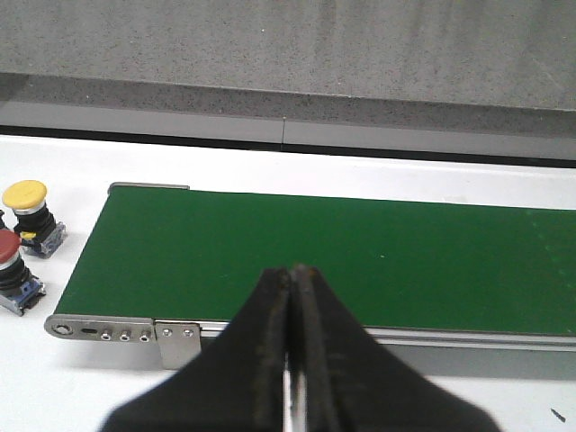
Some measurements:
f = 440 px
Which lies at a shorter distance from the camera: the surface at (76,67) or the surface at (471,333)?
The surface at (471,333).
Which lies at a shorter distance from the camera: the surface at (245,325) or the surface at (245,210)?
The surface at (245,325).
Which lies at a shorter distance from the camera: the surface at (553,246) or the surface at (241,60)?
The surface at (553,246).
